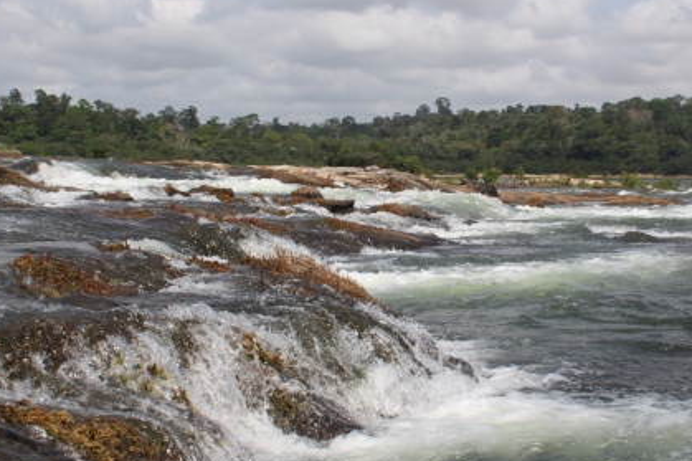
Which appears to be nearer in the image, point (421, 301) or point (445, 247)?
point (421, 301)

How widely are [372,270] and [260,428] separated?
12.2 metres

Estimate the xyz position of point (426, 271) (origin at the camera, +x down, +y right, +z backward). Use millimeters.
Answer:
(952, 1874, -21493)

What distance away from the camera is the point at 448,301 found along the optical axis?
17.8 metres

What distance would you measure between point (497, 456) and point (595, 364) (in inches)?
169

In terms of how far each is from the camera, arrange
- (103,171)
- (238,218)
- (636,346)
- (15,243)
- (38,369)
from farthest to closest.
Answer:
(103,171) → (238,218) → (15,243) → (636,346) → (38,369)

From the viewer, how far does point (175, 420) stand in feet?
27.2

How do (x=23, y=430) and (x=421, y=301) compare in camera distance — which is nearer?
(x=23, y=430)

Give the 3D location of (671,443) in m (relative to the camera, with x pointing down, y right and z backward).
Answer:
(2.14, 3.26, -9.19)

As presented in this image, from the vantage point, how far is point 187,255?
17.9 metres

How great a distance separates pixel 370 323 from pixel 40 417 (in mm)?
5440

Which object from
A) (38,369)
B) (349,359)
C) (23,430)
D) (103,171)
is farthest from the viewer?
(103,171)

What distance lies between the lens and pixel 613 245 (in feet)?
93.8

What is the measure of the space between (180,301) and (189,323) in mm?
1932

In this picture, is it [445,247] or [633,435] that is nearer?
[633,435]

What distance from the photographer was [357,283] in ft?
60.6

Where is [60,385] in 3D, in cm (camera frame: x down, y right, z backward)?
(136, -249, -849)

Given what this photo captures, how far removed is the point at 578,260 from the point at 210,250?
9.99m

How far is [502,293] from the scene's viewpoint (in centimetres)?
1856

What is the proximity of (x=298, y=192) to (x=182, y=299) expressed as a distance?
2503 cm

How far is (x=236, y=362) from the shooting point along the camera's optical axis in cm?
989

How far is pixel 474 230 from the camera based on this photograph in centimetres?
3413

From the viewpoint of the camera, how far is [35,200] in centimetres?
2890
